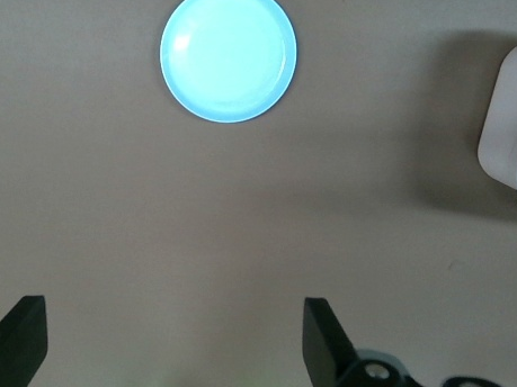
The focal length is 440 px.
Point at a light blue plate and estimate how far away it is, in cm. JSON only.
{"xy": [229, 39], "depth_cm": 60.1}
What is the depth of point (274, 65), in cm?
60.3
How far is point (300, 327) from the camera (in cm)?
68.3
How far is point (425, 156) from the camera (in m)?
0.625
